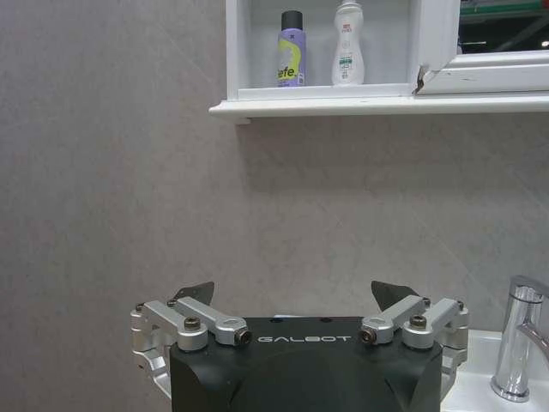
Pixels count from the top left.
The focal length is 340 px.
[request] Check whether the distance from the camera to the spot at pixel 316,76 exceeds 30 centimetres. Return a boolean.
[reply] true
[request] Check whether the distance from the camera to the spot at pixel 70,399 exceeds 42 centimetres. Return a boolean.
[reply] true
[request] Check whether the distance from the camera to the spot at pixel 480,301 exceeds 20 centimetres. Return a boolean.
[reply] true
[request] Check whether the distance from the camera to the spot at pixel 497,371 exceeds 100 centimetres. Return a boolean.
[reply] false
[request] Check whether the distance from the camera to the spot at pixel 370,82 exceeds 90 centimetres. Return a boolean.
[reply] false
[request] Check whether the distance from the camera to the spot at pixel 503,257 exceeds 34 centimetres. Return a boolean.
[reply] true
